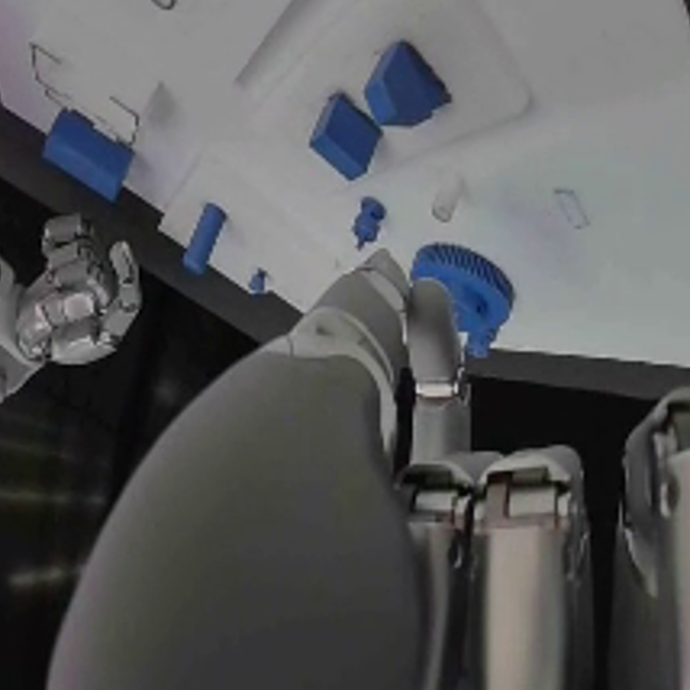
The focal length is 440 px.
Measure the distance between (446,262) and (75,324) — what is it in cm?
32.1

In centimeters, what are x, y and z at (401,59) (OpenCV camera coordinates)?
(1.6, -6.9, 12.2)

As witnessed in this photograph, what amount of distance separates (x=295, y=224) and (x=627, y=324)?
202mm

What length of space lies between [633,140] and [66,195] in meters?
0.558

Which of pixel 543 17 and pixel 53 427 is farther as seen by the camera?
pixel 53 427

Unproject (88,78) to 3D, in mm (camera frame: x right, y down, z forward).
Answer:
(-127, -109, 185)

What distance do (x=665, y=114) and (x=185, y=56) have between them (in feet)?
0.624

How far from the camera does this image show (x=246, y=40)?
14.7 centimetres

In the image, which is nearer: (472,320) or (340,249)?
(472,320)

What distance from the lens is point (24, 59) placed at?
0.221 meters

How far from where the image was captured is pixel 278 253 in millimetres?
306

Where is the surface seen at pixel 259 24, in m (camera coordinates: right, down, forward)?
(-0.030, -0.091, 0.138)

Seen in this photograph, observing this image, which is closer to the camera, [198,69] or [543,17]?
[543,17]

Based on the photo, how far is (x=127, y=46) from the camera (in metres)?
0.185

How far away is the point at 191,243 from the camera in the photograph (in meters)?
0.270

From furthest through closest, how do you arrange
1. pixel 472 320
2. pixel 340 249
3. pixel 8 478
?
pixel 8 478 → pixel 340 249 → pixel 472 320

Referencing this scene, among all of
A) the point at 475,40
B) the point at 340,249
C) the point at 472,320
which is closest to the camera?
the point at 475,40

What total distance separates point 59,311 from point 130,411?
90.0 cm

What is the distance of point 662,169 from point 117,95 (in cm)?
23.6

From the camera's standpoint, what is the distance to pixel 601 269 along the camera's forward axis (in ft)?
0.574

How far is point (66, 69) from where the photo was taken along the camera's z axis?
0.600 ft

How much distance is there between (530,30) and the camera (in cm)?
10.7

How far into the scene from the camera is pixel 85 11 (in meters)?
0.167
